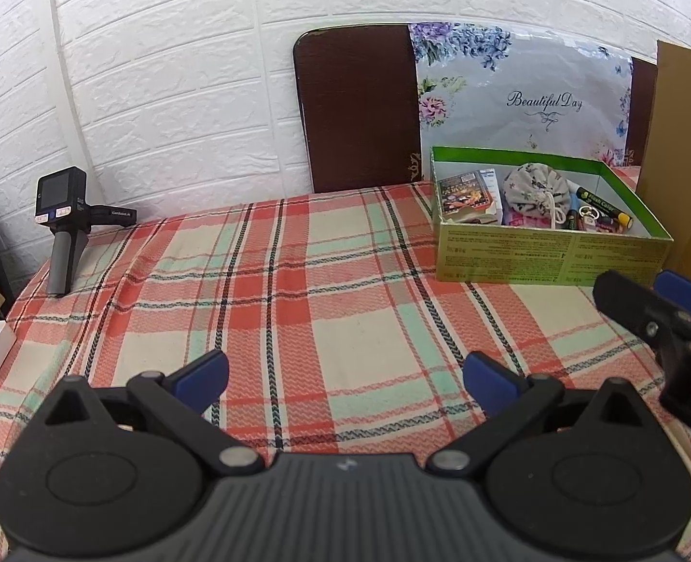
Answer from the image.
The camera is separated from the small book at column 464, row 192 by 35.8 cm.
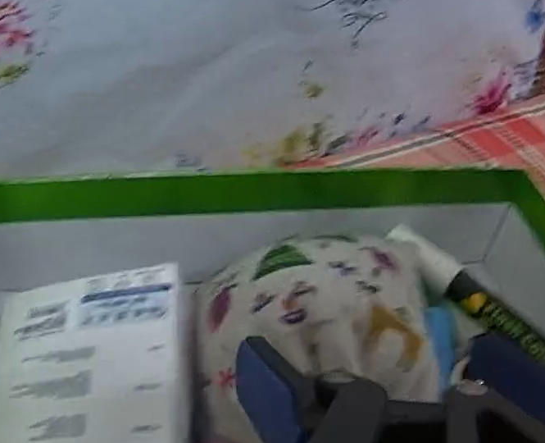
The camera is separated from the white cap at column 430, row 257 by 28.0 cm.
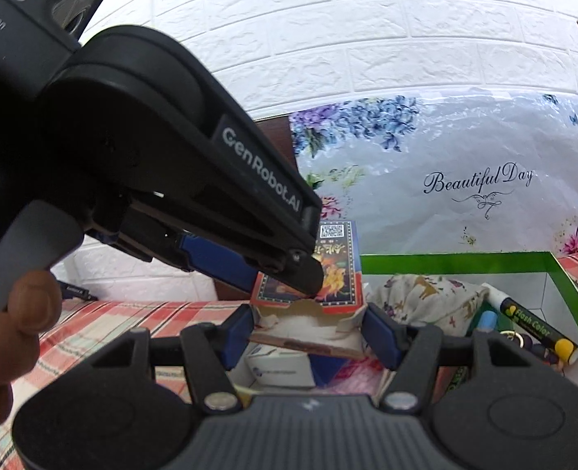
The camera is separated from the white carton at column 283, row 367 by 20.6 cm.
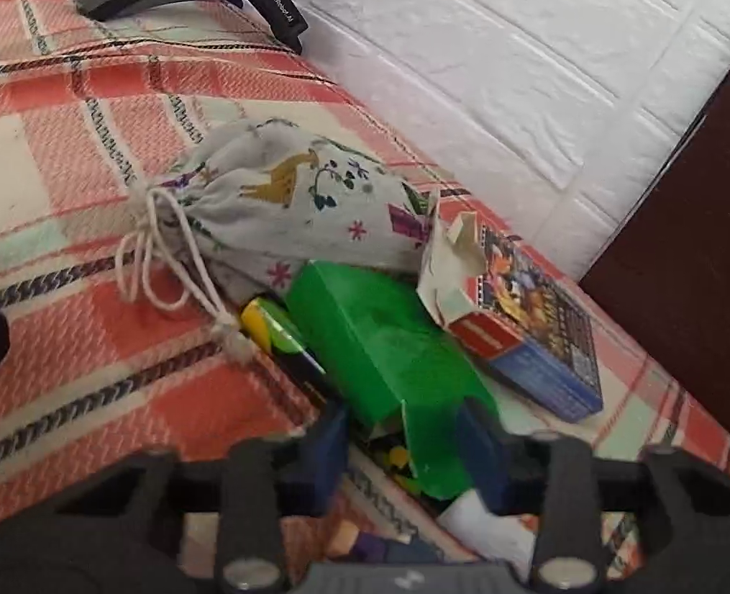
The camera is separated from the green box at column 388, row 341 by 16.2 cm.
